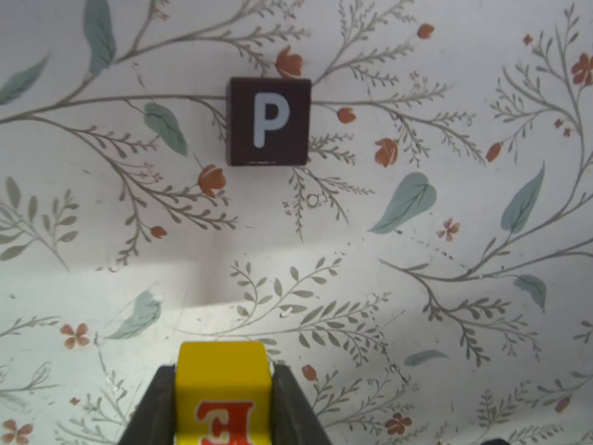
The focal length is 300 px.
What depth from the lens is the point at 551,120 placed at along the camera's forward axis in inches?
6.84

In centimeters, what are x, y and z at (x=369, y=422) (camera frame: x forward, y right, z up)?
(18.6, 3.8, -10.6)

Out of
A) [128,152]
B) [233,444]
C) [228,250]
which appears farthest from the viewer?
[228,250]

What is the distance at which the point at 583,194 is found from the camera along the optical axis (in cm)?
19.1

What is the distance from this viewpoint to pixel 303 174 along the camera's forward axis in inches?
5.48

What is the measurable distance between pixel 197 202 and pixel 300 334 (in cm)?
8.3

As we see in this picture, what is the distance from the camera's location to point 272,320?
0.152 meters

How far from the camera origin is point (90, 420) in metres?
0.132

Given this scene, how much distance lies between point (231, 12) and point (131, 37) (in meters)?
0.041

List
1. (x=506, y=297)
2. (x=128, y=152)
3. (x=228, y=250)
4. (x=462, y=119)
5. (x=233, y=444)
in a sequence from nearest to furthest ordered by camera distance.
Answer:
(x=233, y=444) < (x=128, y=152) < (x=228, y=250) < (x=462, y=119) < (x=506, y=297)

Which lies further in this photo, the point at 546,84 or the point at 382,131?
the point at 546,84

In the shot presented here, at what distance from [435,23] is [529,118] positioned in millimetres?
66

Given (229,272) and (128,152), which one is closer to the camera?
(128,152)

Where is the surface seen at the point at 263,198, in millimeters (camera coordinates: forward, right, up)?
(136, -16, 10)

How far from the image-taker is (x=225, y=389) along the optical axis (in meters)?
0.082

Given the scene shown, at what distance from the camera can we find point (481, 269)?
0.606ft

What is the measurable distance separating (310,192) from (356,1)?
0.251ft

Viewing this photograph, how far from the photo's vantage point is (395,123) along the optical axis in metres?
0.147

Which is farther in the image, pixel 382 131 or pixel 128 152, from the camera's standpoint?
pixel 382 131

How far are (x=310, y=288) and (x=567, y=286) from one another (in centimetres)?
15.0

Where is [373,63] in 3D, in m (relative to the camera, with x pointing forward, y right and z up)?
(0.138, 0.031, 0.065)

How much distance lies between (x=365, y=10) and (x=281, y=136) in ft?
0.210

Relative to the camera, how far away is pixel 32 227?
10.6cm
